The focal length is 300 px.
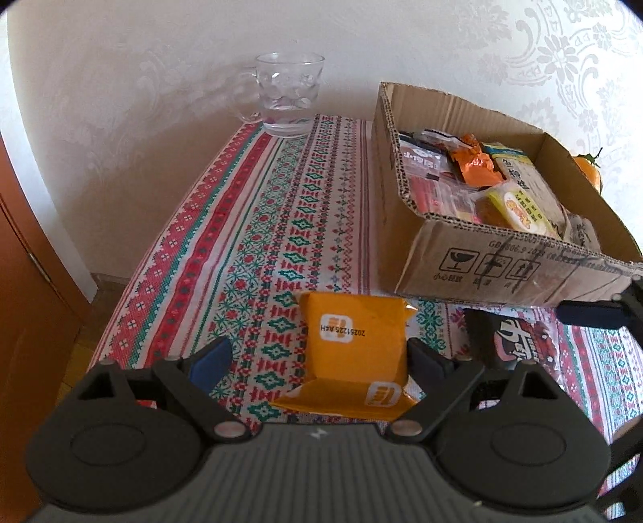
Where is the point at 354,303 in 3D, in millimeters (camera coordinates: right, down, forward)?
(17, 16, 137)

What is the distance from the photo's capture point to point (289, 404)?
126 millimetres

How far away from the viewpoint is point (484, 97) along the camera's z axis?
31.7cm

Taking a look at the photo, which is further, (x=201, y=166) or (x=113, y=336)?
(x=201, y=166)

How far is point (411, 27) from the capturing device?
267 mm

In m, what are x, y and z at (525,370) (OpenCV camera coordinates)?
(0.064, 0.031, 0.072)

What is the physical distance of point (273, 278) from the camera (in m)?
0.188

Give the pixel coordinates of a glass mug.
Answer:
(287, 97)

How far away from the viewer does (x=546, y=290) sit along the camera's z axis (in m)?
0.166

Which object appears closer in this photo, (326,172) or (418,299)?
(418,299)

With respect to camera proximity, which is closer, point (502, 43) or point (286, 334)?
point (286, 334)

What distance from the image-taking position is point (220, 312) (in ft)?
0.560

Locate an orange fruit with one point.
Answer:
(588,173)

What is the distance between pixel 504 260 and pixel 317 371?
123 mm

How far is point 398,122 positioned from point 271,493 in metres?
0.373

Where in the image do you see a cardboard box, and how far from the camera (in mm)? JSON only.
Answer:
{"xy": [502, 274], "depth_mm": 158}

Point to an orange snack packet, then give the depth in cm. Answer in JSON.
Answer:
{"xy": [355, 350], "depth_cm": 12.2}

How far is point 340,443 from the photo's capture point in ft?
0.185

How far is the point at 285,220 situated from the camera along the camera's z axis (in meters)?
0.225

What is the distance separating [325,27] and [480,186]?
0.266m

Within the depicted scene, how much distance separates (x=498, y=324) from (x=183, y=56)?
1.547 feet
